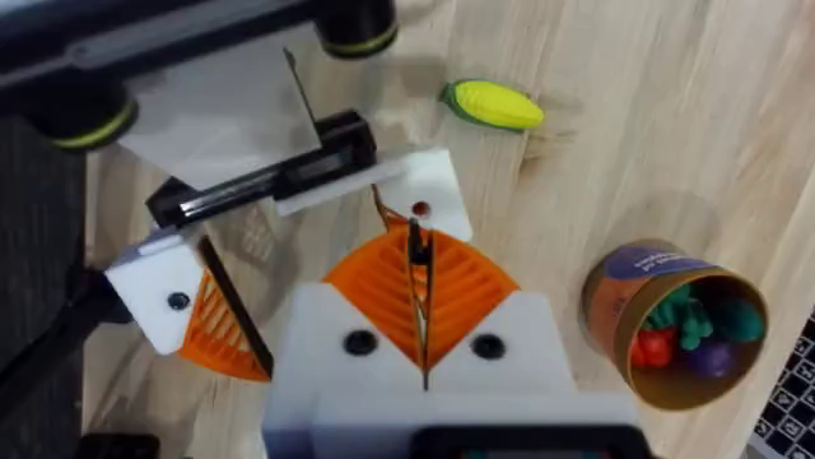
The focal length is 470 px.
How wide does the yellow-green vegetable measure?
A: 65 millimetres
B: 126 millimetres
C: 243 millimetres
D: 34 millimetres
D
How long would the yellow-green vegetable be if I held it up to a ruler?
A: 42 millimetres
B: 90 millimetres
B
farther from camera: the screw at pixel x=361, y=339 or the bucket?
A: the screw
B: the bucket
B
